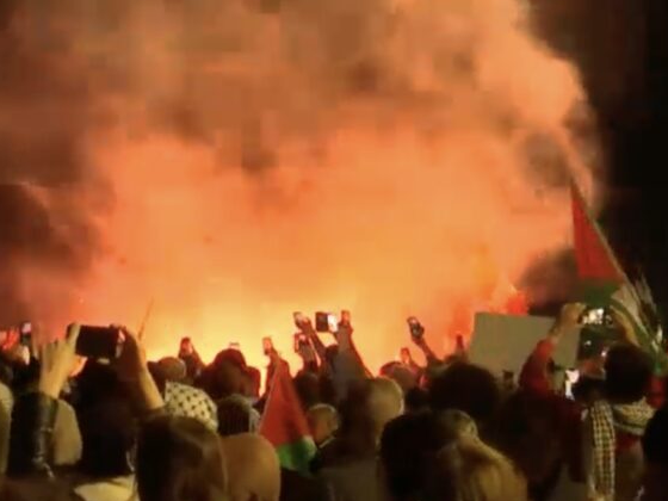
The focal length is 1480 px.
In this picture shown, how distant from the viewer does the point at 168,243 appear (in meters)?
23.1

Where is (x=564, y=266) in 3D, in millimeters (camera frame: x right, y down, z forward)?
(3711, 262, 23982)

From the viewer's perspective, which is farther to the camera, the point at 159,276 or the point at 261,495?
the point at 159,276

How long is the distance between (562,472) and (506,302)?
14.2m

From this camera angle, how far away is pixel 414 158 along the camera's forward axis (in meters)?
23.0

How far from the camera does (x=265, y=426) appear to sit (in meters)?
5.56

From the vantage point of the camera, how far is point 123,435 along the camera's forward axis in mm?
4078

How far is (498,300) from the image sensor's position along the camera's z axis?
22.0 meters

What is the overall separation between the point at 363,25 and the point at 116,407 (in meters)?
19.8

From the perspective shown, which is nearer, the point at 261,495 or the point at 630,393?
the point at 261,495

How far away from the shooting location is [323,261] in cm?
2290

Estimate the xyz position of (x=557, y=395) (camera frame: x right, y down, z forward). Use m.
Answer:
(0.80, 0.52, 5.31)

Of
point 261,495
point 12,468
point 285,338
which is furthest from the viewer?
point 285,338

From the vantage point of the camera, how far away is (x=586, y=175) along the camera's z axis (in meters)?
24.9

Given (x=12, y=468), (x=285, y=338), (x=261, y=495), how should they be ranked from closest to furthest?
(x=261, y=495), (x=12, y=468), (x=285, y=338)

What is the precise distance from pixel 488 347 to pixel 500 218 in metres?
15.2

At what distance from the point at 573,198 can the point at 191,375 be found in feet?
12.1

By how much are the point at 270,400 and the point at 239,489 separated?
196 centimetres

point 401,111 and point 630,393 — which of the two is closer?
point 630,393

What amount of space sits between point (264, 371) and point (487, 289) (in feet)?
14.0

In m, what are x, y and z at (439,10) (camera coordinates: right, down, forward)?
(1.65, -3.76, 23.30)

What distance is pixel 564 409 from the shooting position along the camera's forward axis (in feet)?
16.8

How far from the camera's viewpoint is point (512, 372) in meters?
7.73
